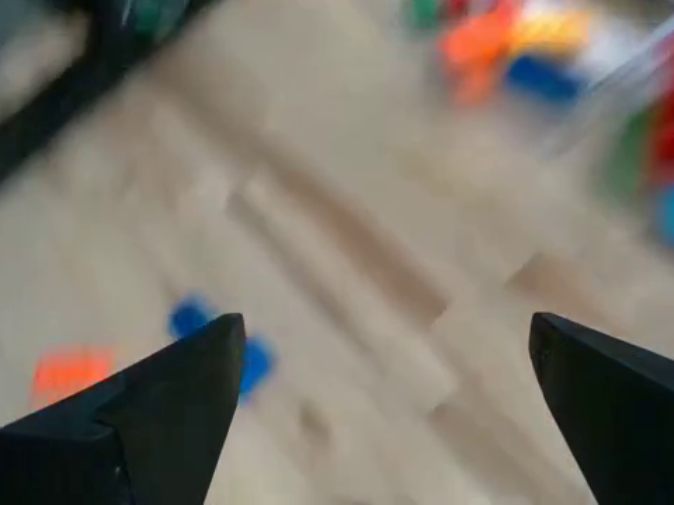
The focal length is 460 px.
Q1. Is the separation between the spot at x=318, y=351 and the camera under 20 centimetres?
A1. No

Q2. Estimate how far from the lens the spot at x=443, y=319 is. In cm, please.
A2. 37.5 centimetres

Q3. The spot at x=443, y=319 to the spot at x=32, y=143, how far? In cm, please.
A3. 50.1 centimetres

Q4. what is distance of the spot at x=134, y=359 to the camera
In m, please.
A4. 0.430 metres

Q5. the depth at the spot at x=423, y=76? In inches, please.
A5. 17.8 inches

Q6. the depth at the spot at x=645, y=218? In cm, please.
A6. 36.2 centimetres

